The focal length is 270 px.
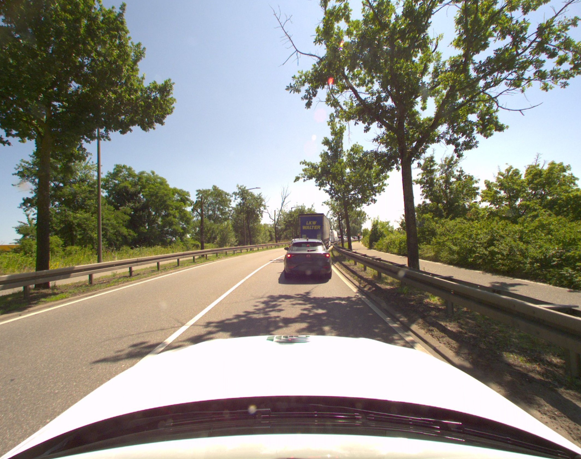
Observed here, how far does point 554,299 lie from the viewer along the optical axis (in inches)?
207

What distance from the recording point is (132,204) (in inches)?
1277

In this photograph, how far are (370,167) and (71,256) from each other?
18661 mm

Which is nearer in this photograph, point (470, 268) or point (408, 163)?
point (408, 163)

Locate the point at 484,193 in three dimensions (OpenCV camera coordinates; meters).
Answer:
(8.71, -1.61, 12.22)

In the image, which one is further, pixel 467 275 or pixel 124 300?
pixel 467 275

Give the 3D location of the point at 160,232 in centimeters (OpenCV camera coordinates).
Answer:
(-1615, 37, 3230)

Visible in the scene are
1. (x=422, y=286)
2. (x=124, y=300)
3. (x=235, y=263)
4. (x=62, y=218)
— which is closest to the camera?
(x=422, y=286)

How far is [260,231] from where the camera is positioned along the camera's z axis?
45446mm

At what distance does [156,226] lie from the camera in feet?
110

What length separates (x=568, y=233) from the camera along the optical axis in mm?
7103

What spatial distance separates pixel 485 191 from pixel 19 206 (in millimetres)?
34270

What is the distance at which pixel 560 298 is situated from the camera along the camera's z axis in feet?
17.3

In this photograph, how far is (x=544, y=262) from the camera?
290 inches

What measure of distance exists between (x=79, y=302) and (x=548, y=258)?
38.4 feet

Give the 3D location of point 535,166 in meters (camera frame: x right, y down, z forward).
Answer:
(10.20, -2.59, 11.40)

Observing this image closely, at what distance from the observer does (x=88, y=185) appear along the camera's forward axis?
2476 cm

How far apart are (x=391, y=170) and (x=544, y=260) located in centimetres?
455

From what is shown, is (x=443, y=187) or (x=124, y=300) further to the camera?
(x=443, y=187)

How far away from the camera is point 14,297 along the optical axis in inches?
262

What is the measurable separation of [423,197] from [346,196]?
4.91 m

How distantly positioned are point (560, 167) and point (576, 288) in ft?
29.2

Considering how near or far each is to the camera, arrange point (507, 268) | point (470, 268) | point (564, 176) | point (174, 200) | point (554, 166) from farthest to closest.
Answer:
point (174, 200), point (554, 166), point (564, 176), point (470, 268), point (507, 268)
